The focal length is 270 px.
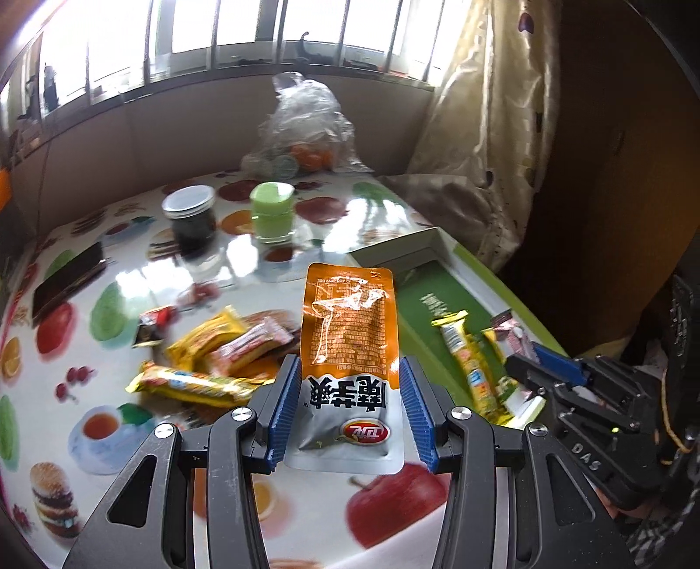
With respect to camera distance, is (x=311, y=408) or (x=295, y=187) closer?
(x=311, y=408)

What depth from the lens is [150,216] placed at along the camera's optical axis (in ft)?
1.147

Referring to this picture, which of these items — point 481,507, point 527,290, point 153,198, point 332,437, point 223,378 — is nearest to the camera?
point 481,507

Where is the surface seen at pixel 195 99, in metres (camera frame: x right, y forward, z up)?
(-0.302, 0.363, 0.386)

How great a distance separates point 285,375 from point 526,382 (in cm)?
15.1

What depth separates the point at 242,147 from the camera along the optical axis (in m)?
0.485

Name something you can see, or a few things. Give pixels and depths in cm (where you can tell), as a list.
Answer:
- dark jar (191, 215): 27.9 cm
- clear plastic bag (306, 118)
- table (394, 210): 42.4 cm
- green lidded cup (272, 210): 29.8 cm

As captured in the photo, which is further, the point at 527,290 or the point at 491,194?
the point at 527,290

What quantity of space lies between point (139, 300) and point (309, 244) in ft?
0.739

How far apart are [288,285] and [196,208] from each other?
152 mm

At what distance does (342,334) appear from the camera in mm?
133

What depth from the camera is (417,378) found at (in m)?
0.097

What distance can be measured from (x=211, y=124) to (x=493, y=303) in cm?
59.4

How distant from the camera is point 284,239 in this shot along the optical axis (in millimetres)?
334

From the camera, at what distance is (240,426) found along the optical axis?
70 mm

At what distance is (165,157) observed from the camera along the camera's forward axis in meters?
0.406

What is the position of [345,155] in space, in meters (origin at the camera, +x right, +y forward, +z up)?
(-0.004, 0.441, 0.250)

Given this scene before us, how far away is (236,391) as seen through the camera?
0.171 m
